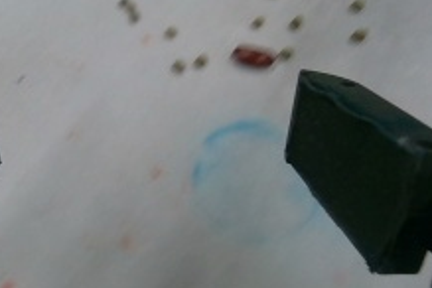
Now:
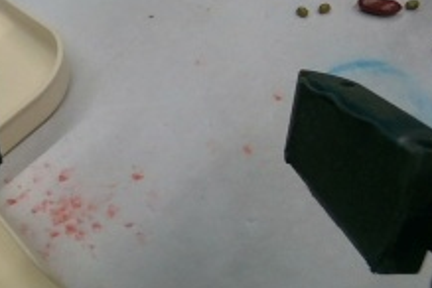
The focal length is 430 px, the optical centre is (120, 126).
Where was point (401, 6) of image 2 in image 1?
[275, 57]
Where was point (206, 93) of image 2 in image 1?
[80, 173]
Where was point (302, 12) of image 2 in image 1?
[179, 67]
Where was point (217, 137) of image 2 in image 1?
[94, 228]
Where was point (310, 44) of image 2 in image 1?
[188, 105]
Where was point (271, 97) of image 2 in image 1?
[149, 174]
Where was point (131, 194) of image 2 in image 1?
out of view
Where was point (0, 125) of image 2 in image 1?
out of view
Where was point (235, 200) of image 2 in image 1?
out of view
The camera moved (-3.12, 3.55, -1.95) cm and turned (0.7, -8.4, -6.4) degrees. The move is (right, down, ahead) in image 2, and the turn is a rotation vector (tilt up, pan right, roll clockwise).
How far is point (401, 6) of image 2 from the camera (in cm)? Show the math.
In image 1: (275, 57)
Lens distortion: small
With the camera's turn undone = (275, 57) rotated by (-0.7, 8.4, 6.4) degrees = (357, 80)
Shift in y = 80 - 6 = 74 px
Pixels from centre = 80 - 126 = -46 px
Depth = (focal length · move down - pixels from centre · move ahead) / shift = (430 · 3.55 - (-46) · (-1.95)) / 74 = (1526.5 - 89.7) / 74 = 1436.8 / 74 = 19.4 cm
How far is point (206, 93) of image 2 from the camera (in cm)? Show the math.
In image 1: (80, 173)
Lens distortion: small
With the camera's turn undone = (80, 173) rotated by (-0.7, 8.4, 6.4) degrees = (138, 177)
Shift in y = 177 - 93 = 84 px
Pixels from centre = 177 - 126 = 51 px
Depth = (focal length · move down - pixels from centre · move ahead) / shift = (430 · 3.55 - 51 · (-1.95)) / 84 = (1526.5 - (-99.45)) / 84 = 1625.95 / 84 = 19.4 cm
